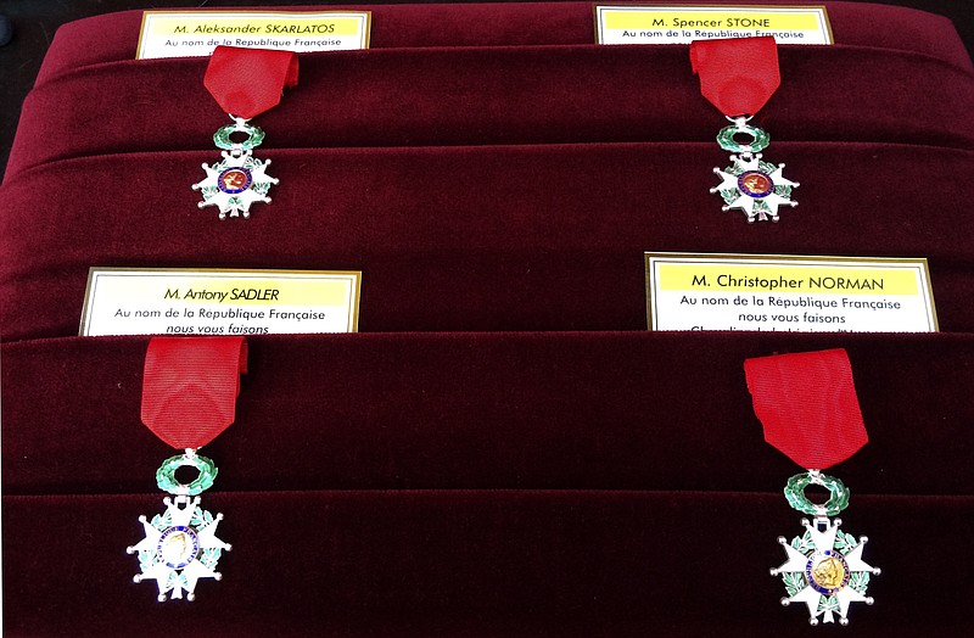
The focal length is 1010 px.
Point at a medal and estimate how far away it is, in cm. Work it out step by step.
Position in the image: (817, 442)
Opposite edges: (800, 354), (832, 620)
Apparent span = sqrt((832 - 800)^2 + (620 - 354)^2) = 268 px
True span: about 10.4 cm
Depth = focal length * true span / apparent span = 1010 * 10.4 / 268 = 39.2 cm
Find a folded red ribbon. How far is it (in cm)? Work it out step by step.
Position in the image: (807, 406)
Opposite edges: (767, 357), (849, 455)
Apparent span = sqrt((849 - 767)^2 + (455 - 357)^2) = 128 px
True span: about 5.0 cm
Depth = focal length * true span / apparent span = 1010 * 5.0 / 128 = 39.5 cm
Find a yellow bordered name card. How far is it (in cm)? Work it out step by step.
Position in the image: (789, 294)
Opposite edges: (648, 289), (933, 296)
Apparent span = sqrt((933 - 648)^2 + (296 - 289)^2) = 285 px
True span: about 12.1 cm
Depth = focal length * true span / apparent span = 1010 * 12.1 / 285 = 42.9 cm
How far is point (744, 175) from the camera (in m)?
0.451
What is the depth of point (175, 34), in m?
0.507
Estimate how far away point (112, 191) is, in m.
0.456
